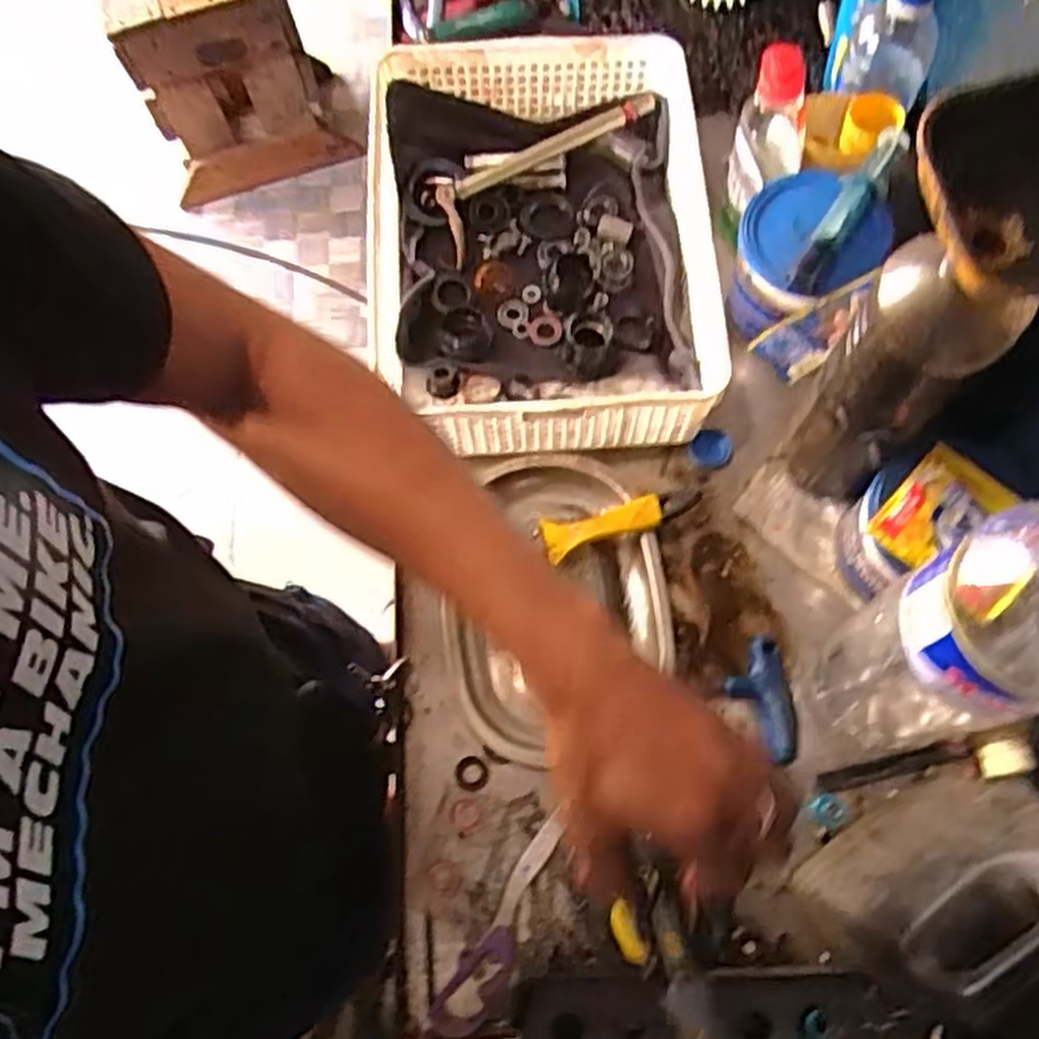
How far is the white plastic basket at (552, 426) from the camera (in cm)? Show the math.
Edges: (549, 35), (549, 453)
True span ~ 32.6 cm
Span in the image = 453 - 35 = 418 px
Focal length ~ 830 px
Depth = focal length * true span / span in the image = 830 * 32.6 / 418 = 64.7 cm
